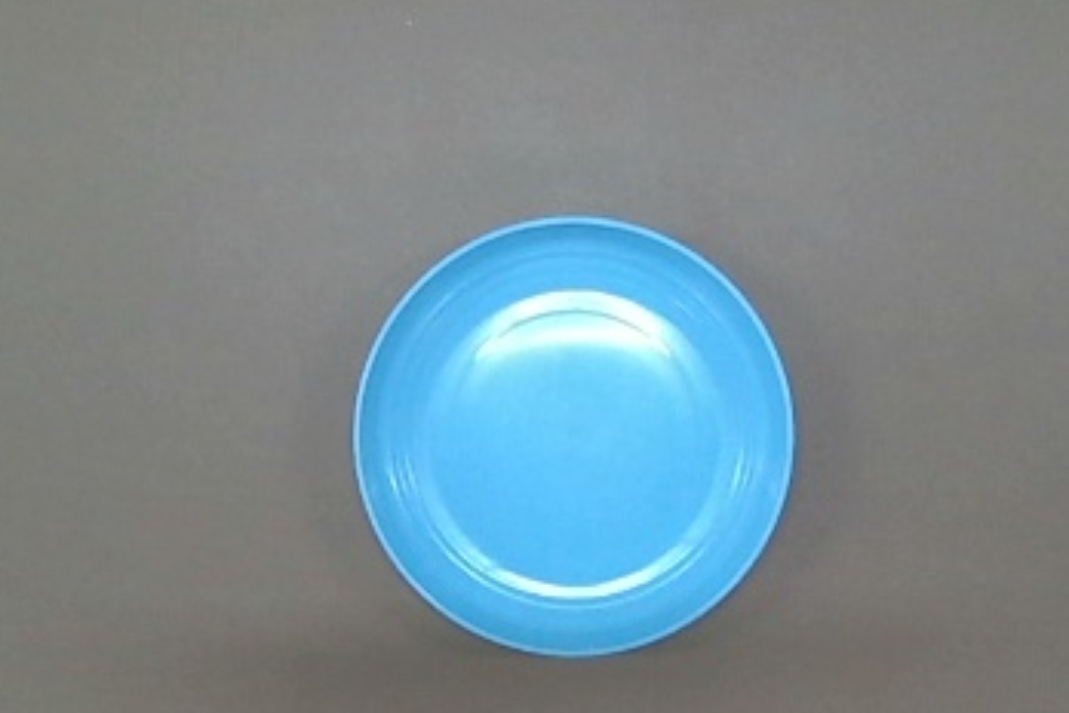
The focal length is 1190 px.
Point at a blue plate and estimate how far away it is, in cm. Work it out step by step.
Position in the image: (575, 425)
Endpoints: (354, 436), (790, 436)
Span in pixels = 790 − 354 = 436 px
Physical span ≈ 19.7 cm
Depth = focal length × physical span / span in pixels = 1190 × 19.7 / 436 = 53.8 cm
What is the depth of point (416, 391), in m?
0.548
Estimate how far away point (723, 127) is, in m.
0.548
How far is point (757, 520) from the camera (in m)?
0.545
